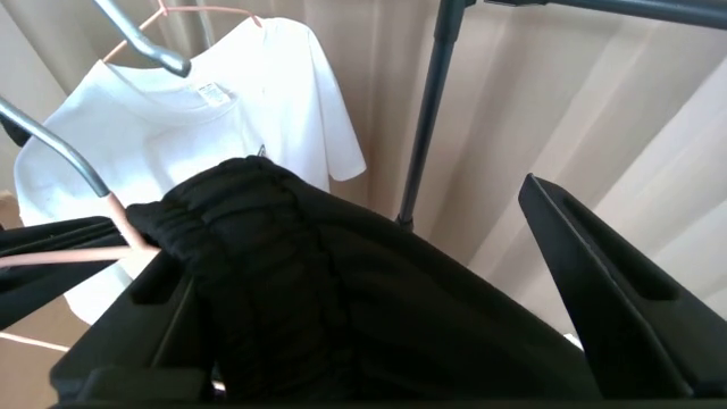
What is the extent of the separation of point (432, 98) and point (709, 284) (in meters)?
0.98

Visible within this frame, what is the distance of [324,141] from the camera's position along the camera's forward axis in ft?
2.32

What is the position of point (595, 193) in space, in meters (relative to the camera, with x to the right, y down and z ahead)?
(0.481, -0.023, 0.726)

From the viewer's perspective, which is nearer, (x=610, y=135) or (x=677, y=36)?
(x=677, y=36)

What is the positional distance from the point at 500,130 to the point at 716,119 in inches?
12.14

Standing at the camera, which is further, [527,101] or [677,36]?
[527,101]

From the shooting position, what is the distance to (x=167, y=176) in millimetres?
511

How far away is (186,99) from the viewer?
17.90 inches

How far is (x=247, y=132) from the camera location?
552 millimetres

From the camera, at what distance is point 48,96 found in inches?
35.14

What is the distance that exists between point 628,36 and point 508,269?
0.71 m

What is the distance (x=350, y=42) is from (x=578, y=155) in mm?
462

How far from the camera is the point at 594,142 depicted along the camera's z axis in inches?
24.84

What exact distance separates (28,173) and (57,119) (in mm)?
67

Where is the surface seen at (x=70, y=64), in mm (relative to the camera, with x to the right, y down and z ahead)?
(-635, -313, 803)

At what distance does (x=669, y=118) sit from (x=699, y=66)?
9.0 centimetres

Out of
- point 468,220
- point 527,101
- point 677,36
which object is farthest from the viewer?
point 468,220

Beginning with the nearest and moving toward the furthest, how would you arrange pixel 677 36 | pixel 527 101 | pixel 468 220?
1. pixel 677 36
2. pixel 527 101
3. pixel 468 220

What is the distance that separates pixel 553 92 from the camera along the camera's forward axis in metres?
0.58

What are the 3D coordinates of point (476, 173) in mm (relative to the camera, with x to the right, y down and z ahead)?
(259, -69, 793)

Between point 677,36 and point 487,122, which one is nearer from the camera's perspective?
point 677,36

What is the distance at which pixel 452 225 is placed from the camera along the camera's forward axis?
0.97 meters

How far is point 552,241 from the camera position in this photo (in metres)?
0.12
